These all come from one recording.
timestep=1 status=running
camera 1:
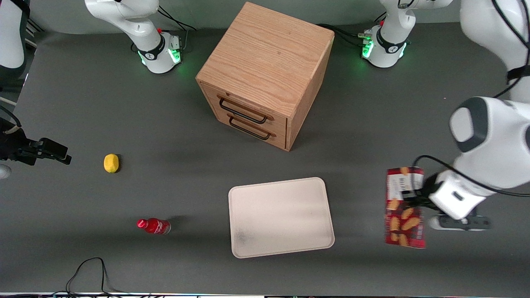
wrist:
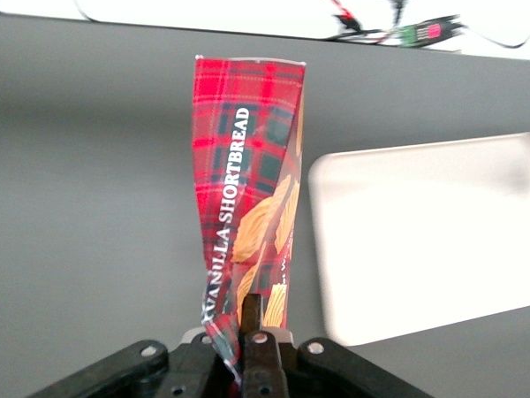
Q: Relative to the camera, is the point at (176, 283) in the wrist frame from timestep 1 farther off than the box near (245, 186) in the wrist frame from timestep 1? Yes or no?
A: yes
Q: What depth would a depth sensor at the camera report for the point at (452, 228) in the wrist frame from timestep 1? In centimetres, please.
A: 51.2
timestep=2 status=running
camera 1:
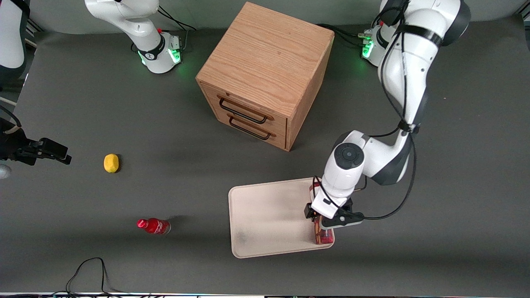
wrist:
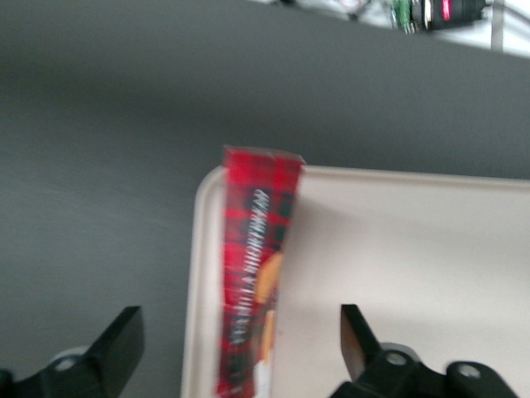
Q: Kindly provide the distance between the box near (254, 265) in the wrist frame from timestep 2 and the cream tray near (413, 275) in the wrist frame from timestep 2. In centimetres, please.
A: 15.0
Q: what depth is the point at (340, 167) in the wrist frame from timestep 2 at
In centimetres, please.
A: 28.6
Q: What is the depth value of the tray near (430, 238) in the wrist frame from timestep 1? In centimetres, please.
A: 50.4
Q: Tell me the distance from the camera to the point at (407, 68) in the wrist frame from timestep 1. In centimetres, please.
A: 49.8
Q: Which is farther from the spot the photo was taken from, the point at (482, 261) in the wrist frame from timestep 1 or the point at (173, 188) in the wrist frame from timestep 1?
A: point at (482, 261) in the wrist frame from timestep 1
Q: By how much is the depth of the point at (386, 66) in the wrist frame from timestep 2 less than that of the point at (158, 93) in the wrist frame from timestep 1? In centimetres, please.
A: 12.7
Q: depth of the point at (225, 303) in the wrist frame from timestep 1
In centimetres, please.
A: 11.0
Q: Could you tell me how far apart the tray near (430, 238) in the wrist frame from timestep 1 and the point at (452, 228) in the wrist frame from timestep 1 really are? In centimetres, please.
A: 4.1
